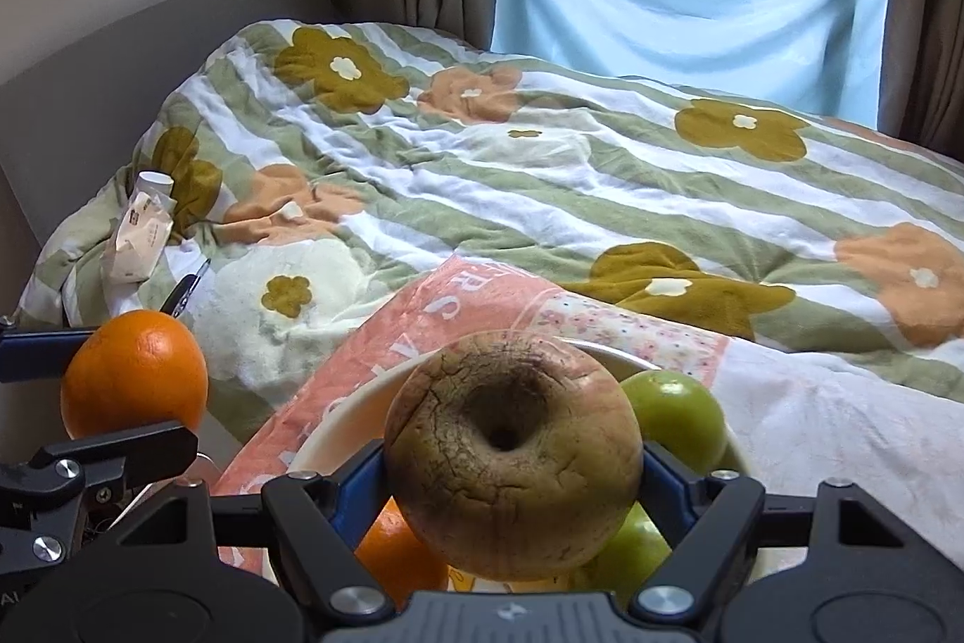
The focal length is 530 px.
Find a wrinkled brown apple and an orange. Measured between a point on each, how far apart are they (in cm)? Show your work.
Wrinkled brown apple: pixel (512, 442), depth ≈ 11.3 cm
Orange: pixel (137, 372), depth ≈ 12.5 cm
Difference across the image ≈ 11.0 cm
Depth difference = 12.5 − 11.3 = 1.2 cm
Straight-line distance = √(difference across the image² + depth difference²) = √(11.0² + 1.2²) = 11.1 cm
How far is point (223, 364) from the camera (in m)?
0.563
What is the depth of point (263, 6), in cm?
109.7
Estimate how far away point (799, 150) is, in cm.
80.5
